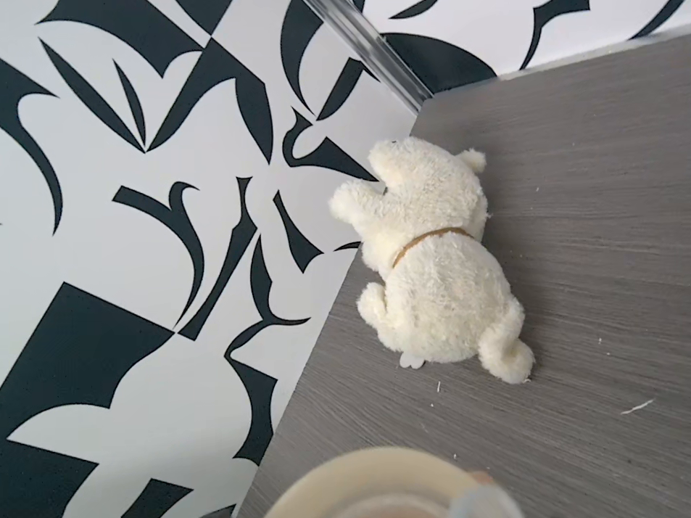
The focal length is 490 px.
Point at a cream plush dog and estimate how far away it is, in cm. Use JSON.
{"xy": [443, 309], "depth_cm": 39.9}
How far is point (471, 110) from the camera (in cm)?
65.1
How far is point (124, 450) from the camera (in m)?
0.600
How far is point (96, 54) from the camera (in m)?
0.545
